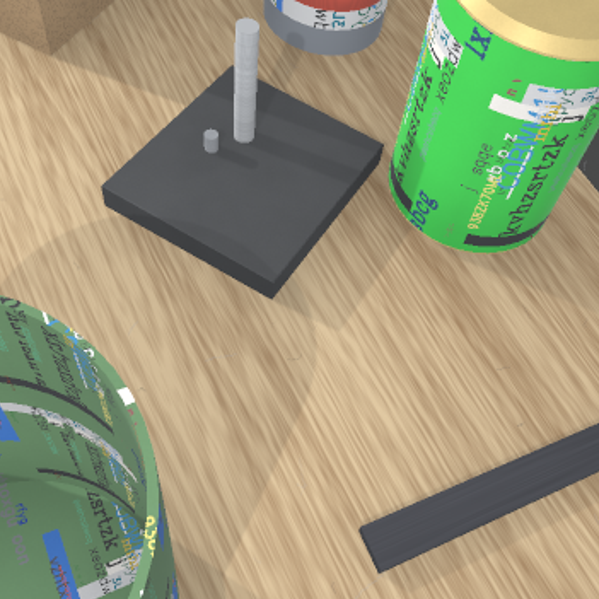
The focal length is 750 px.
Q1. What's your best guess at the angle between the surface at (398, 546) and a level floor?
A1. ~0°

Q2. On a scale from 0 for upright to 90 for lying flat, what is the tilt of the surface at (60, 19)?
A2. ~0°

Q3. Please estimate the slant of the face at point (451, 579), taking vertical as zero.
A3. ~90°

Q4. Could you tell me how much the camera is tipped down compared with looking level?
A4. ~56°

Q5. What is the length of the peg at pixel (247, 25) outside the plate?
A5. ~0.055 m

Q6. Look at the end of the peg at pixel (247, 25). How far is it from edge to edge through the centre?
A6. ~0.009 m

